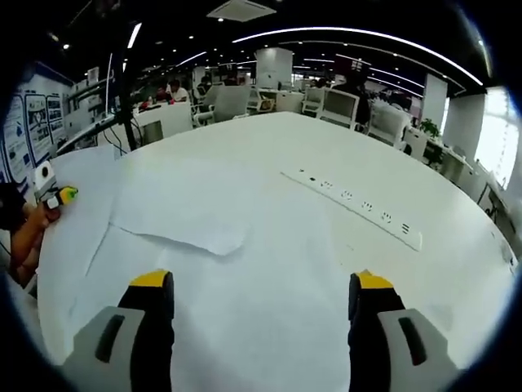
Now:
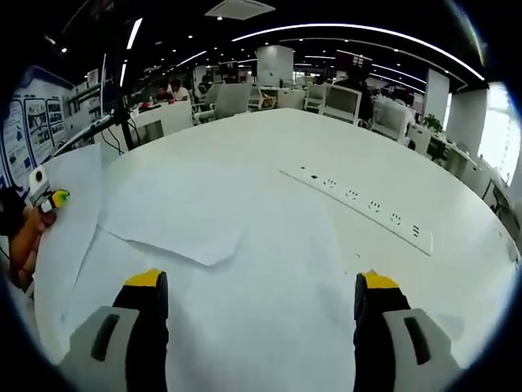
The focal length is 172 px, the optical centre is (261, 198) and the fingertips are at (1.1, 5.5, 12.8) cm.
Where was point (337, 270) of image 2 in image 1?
[333, 268]
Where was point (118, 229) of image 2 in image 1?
[128, 224]
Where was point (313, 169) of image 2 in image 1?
[311, 172]
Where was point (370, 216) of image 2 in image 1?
[363, 215]
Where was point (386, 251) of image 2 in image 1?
[377, 246]
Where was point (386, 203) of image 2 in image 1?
[378, 203]
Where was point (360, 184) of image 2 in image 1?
[356, 186]
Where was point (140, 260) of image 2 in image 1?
[153, 253]
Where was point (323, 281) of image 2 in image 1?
[320, 279]
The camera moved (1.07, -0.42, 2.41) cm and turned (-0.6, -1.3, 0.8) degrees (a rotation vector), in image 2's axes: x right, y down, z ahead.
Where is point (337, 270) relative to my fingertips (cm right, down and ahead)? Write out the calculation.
In image 1: (333, 268)
Lens distortion: too large to triangulate
Estimated depth ≈ 15.0 cm
Right of the camera ≈ 7.6 cm
Down from the camera ≈ 7.3 cm
From the fingertips = (right, down, depth) − fingertips = (7.6, 7.3, 15.0) − (1.1, 5.5, 12.8) = (6.5, 1.8, 2.2) cm
Would the fingertips close on that exact spot? no
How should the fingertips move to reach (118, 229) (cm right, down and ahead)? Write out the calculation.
In image 1: (128, 224)
Lens distortion: too large to triangulate
Estimated depth ≈ 18.3 cm
Right of the camera ≈ -20.7 cm
Down from the camera ≈ 4.5 cm
From the fingertips = (right, down, depth) − fingertips = (-20.7, 4.5, 18.3) − (1.1, 5.5, 12.8) = (-21.8, -1.0, 5.5) cm
Would the fingertips close on that exact spot? no
